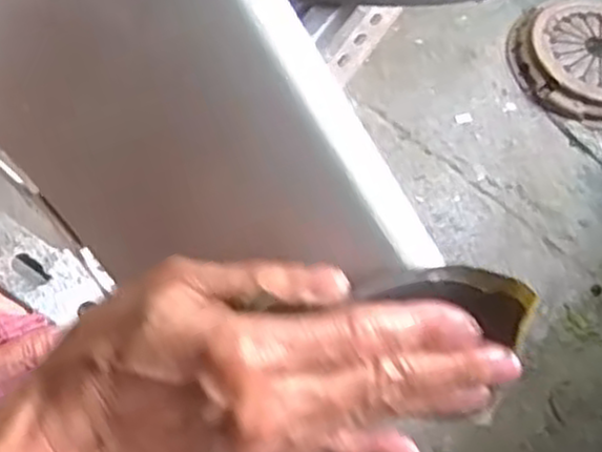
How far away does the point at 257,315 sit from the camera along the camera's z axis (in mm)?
274

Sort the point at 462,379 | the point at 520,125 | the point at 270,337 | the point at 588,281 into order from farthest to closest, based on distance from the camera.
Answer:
the point at 520,125 > the point at 588,281 > the point at 462,379 > the point at 270,337

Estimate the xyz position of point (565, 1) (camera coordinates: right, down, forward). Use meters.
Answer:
(0.518, -0.445, 1.614)

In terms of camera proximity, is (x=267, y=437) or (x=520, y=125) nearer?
(x=267, y=437)

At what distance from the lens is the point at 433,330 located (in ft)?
0.980

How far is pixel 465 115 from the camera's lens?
5.023 ft

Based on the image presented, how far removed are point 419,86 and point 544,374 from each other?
0.579 m

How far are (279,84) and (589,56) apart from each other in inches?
54.00

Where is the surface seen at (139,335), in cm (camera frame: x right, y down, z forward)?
(-5.6, 3.8, 26.9)

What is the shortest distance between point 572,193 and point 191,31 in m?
1.234

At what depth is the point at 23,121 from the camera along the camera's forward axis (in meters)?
0.353

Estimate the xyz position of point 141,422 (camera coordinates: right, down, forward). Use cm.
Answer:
(-5.7, 7.0, 27.7)

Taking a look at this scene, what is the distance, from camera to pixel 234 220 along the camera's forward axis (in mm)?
348

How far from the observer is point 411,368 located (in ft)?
0.978

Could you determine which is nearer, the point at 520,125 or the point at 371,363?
the point at 371,363

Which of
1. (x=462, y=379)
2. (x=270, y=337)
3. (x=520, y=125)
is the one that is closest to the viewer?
(x=270, y=337)

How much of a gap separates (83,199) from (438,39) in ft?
4.464

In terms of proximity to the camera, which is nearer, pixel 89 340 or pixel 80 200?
pixel 89 340

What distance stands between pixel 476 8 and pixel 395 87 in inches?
10.39

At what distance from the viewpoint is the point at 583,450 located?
1.248m

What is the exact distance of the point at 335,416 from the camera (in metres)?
0.297

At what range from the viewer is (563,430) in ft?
4.164
